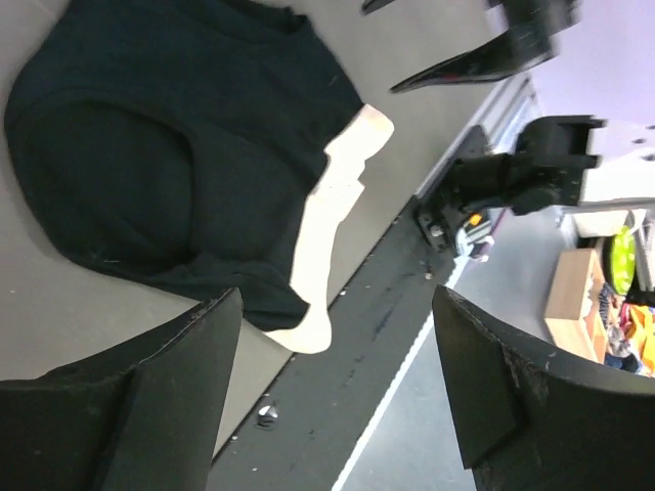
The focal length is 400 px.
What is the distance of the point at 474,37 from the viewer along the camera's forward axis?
541 millimetres

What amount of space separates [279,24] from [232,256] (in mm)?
188

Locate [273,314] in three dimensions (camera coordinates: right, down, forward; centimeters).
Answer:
(-4.4, 5.1, 30.0)

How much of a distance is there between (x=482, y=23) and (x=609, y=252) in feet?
1.77

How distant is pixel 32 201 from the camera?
0.672 ft

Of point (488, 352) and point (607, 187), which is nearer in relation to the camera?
point (488, 352)

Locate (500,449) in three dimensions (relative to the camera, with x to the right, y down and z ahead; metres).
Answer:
(0.037, 0.045, 0.087)

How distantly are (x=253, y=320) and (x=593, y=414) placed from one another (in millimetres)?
261

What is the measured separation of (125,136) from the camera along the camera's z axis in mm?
236

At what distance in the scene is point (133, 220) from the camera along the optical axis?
0.789 feet

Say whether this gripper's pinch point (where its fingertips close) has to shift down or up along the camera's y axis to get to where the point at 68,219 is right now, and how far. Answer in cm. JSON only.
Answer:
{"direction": "up", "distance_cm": 3.4}

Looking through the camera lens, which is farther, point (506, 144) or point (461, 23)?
point (506, 144)

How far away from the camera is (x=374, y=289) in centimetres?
39.2

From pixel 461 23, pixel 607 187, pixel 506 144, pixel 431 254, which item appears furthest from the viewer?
pixel 506 144

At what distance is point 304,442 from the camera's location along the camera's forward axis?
32.8 cm

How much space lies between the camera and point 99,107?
0.23m

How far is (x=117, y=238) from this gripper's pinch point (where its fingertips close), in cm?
15.6

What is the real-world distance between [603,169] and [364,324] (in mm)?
257

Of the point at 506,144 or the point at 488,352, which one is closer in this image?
the point at 488,352

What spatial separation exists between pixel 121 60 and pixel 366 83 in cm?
22.9

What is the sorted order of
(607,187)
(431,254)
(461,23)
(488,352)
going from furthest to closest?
(461,23)
(431,254)
(607,187)
(488,352)

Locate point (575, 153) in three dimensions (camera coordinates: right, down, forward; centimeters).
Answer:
(22.5, -8.6, 36.7)

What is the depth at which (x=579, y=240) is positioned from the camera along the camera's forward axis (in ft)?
2.69

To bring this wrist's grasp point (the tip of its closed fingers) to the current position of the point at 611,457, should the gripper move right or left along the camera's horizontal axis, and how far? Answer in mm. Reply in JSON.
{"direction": "right", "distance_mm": 38}

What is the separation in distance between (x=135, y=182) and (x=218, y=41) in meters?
0.12

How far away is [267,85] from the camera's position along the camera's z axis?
30.6 centimetres

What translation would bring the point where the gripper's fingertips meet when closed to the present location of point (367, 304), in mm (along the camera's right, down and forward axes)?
(33, 37, 236)
